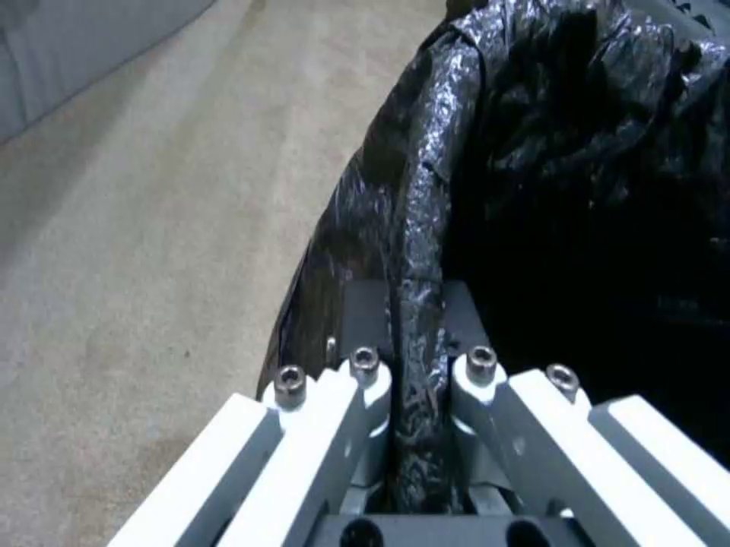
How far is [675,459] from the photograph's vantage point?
6.6 centimetres

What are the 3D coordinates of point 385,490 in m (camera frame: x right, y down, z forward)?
(0.005, 0.042, 0.095)

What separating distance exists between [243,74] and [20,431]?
0.693 metres

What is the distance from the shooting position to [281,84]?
0.897 meters

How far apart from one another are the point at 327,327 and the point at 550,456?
0.267ft

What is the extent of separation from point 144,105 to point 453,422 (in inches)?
32.81

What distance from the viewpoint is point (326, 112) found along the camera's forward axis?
87.6cm

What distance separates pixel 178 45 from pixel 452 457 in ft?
3.355

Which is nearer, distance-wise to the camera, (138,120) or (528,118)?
(528,118)

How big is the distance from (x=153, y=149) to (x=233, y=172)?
0.146 metres

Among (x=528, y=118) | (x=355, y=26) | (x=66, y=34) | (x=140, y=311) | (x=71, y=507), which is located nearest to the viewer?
(x=528, y=118)

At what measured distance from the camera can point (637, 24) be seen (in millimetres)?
146

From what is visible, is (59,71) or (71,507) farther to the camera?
(59,71)

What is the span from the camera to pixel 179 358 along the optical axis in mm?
472

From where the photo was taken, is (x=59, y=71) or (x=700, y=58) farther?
(x=59, y=71)

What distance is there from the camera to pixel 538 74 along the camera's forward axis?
14.4cm

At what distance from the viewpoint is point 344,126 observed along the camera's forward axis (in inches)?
33.92

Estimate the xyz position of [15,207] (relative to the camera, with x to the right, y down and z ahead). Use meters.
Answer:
(-0.511, -0.070, 0.533)

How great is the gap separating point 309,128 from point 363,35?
0.501 meters

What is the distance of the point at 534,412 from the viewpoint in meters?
0.072

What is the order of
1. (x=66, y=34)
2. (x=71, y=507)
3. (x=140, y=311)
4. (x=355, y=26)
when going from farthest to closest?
(x=355, y=26)
(x=66, y=34)
(x=140, y=311)
(x=71, y=507)

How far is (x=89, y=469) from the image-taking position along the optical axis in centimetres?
38.4

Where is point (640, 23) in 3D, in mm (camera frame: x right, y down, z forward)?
(108, -74, 146)
